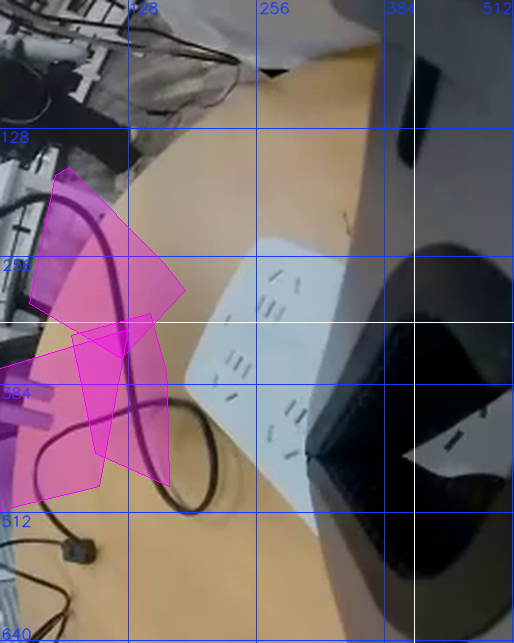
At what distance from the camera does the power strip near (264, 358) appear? 15.1 centimeters
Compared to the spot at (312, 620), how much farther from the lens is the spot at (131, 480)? 11.0 centimeters
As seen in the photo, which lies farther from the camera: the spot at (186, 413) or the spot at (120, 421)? The spot at (120, 421)
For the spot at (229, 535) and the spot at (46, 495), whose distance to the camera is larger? The spot at (46, 495)
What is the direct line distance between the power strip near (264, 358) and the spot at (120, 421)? 17.1 centimeters
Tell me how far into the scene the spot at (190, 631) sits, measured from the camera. 14.6 centimeters
